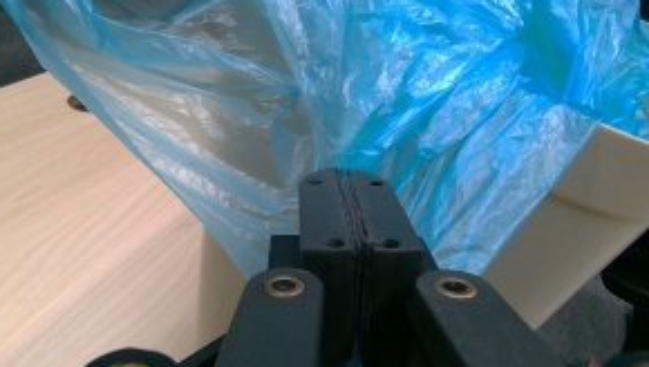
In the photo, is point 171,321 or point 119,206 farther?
point 119,206

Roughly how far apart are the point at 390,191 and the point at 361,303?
3.0 centimetres

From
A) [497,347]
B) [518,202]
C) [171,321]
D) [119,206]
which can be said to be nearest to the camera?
[497,347]

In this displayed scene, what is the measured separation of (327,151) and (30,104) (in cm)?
52.7

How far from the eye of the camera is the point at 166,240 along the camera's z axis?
0.440 m

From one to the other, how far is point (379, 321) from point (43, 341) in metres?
0.341

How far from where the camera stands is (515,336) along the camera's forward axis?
0.064 m

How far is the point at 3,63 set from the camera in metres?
1.655

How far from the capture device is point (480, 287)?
75mm

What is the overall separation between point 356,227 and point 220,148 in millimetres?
85

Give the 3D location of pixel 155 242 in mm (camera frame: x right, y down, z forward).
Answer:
(-155, 54, 435)

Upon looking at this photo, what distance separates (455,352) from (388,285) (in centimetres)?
2.2

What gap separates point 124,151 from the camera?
52.3 cm

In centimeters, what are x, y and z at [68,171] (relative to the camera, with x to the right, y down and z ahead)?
(-25.9, -1.2, 47.5)

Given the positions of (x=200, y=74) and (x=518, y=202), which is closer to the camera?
(x=518, y=202)

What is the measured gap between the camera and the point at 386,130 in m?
0.145

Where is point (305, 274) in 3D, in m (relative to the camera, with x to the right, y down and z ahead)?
(-0.003, 0.014, 0.077)

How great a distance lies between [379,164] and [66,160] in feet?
1.460

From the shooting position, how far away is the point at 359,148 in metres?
0.146

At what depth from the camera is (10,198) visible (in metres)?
0.428

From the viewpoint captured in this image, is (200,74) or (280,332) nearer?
(280,332)

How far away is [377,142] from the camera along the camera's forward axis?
0.144 m

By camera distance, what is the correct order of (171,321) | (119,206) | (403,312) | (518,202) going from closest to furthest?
(403,312) → (518,202) → (171,321) → (119,206)
